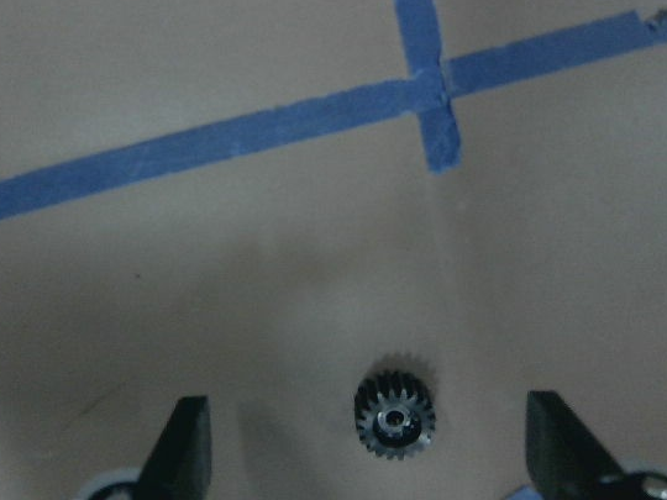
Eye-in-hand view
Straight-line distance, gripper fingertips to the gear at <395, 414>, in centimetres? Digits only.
0.9
